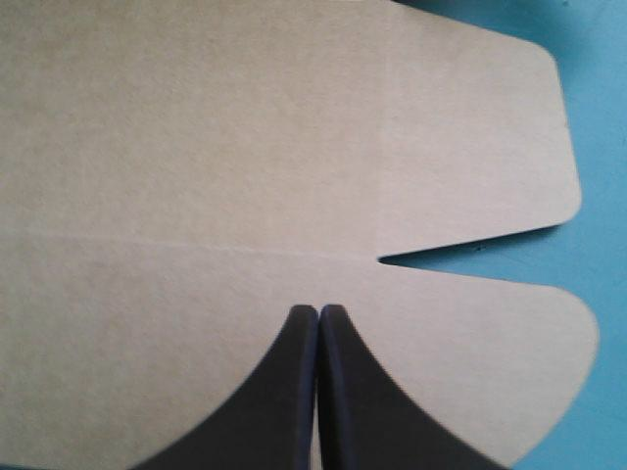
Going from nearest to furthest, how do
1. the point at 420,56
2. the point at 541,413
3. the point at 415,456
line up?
the point at 415,456 < the point at 541,413 < the point at 420,56

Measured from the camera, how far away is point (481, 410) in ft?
0.672

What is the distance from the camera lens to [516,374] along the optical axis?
211 mm

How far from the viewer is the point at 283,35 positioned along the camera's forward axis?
0.938 feet

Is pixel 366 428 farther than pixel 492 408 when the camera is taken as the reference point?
No

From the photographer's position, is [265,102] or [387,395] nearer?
[387,395]

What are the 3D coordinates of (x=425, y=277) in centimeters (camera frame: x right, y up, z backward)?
(5.3, -3.1, -22.8)

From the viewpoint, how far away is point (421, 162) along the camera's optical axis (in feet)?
0.841

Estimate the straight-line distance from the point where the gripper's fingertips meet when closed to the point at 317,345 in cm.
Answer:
2.4

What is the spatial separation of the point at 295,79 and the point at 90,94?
111mm

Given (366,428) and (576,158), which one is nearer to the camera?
(366,428)

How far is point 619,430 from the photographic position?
0.203m

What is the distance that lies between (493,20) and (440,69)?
5.5 cm

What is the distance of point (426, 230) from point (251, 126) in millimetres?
107

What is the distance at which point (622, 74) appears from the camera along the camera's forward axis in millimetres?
282

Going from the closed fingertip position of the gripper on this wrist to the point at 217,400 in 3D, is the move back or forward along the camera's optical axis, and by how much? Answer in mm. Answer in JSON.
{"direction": "forward", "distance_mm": 79}

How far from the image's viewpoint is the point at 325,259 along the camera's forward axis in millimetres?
230

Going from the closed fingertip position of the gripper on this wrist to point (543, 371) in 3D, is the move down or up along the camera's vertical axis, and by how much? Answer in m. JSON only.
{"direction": "down", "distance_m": 0.037}

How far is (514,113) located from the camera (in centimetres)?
27.1

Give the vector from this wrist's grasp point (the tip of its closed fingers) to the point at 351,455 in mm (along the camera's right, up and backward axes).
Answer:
(4, 1, 61)

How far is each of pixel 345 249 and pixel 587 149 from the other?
14.4 cm

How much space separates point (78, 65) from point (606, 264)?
29.2 centimetres

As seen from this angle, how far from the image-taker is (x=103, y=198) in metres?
0.238

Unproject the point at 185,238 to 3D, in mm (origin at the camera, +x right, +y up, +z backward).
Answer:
(-60, -13, -231)

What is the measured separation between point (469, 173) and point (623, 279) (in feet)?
0.282

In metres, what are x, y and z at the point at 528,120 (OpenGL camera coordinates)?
(0.119, 0.050, -0.268)

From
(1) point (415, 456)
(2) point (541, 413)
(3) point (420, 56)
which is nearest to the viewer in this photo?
(1) point (415, 456)
